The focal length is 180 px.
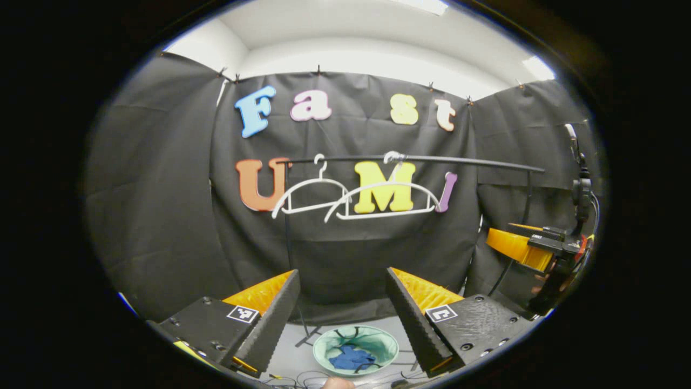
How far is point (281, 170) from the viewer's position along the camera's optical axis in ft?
2.51

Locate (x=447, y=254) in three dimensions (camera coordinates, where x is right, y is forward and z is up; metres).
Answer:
(0.636, 0.868, -0.390)

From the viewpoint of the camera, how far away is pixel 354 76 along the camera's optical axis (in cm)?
69.2

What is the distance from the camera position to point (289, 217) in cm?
77.4

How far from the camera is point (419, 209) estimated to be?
2.817 feet

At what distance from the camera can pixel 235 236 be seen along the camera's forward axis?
780mm

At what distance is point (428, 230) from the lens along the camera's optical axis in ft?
2.87

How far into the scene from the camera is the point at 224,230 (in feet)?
2.51

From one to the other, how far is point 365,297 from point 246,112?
133.7 centimetres

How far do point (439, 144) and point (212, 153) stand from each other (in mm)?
1224

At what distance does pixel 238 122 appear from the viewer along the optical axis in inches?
26.15

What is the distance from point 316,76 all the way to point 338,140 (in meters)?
0.43

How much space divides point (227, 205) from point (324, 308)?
34.20 inches

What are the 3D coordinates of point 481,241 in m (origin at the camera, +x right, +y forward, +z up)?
(0.842, 0.779, -0.297)

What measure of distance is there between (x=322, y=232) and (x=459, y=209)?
782 millimetres

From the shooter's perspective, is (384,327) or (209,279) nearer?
(209,279)

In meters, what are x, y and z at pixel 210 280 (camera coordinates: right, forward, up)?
(-0.700, 0.597, -0.488)

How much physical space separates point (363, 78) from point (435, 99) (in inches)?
18.17

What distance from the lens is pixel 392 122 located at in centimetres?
78.5
